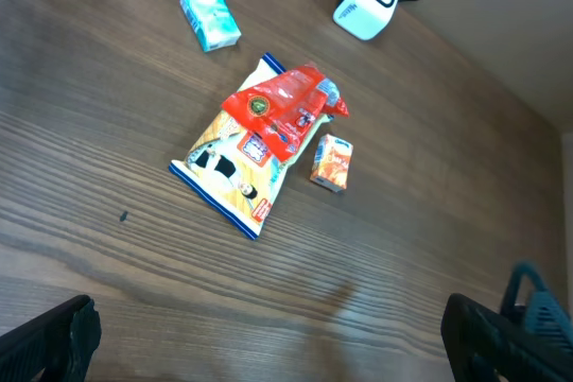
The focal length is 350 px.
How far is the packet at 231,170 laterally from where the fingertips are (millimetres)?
47 mm left

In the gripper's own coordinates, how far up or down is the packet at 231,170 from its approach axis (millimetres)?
87 mm down

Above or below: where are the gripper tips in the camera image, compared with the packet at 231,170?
below

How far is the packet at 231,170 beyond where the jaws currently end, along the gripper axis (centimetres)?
31.1 cm

